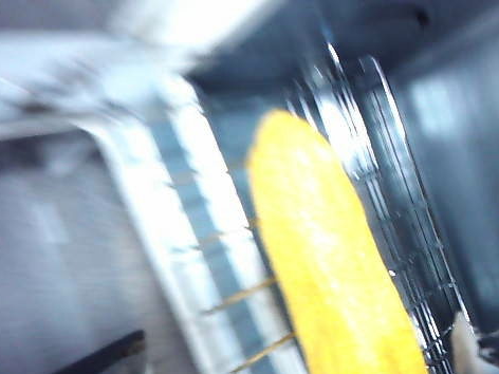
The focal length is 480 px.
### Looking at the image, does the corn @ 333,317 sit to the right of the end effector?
yes

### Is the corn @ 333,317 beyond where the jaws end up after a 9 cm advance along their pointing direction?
no

